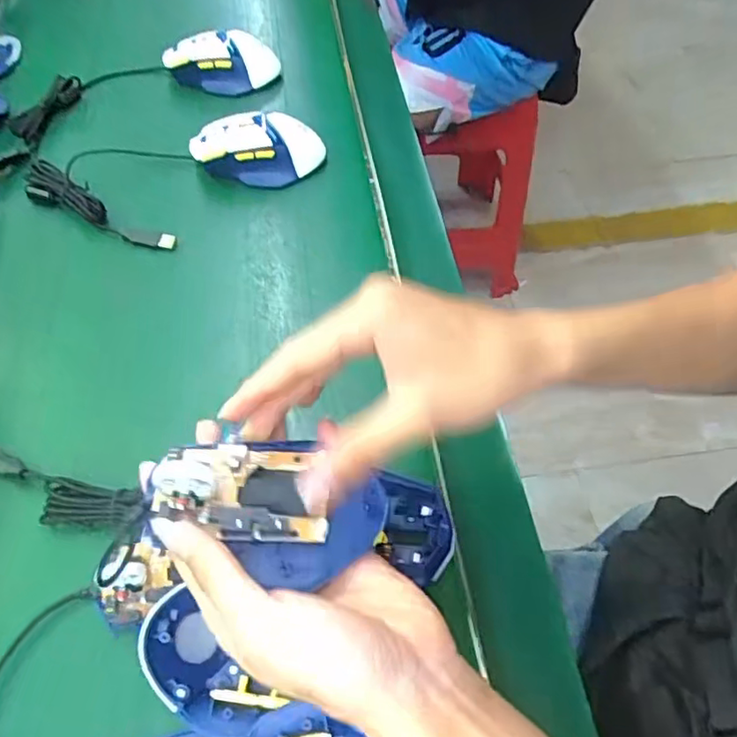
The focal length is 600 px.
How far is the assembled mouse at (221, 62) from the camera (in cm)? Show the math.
Edge pixels: (162, 64), (281, 64)
Real span ≈ 12.5 cm
Span in the image = 281 - 162 = 119 px
Depth = focal length * real span / span in the image = 600 * 12.5 / 119 = 63.0 cm
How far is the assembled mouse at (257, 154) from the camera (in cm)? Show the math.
Edge pixels: (188, 148), (326, 148)
Real span ≈ 12.7 cm
Span in the image = 326 - 188 = 138 px
Depth = focal length * real span / span in the image = 600 * 12.7 / 138 = 55.2 cm
